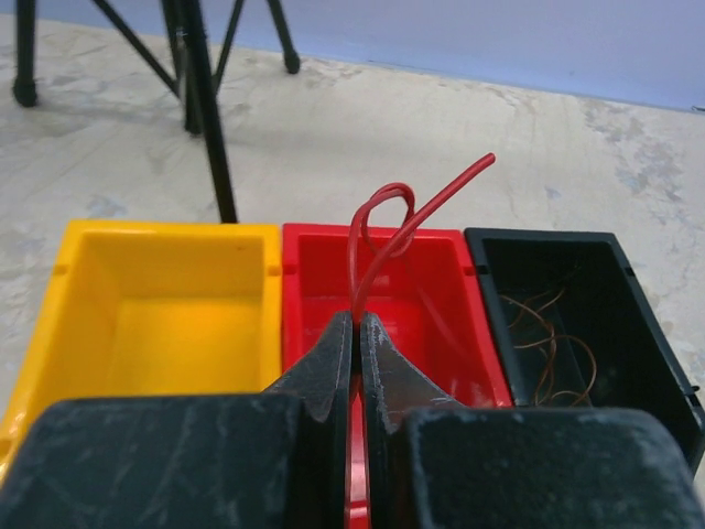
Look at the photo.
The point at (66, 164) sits 35.9 cm from the camera.
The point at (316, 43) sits 51.4 cm from the camera.
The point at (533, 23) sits 51.6 cm from the camera.
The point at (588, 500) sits 2.9 cm from the camera.
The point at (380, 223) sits 38.6 cm from the camera.
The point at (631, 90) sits 59.1 cm from the camera.
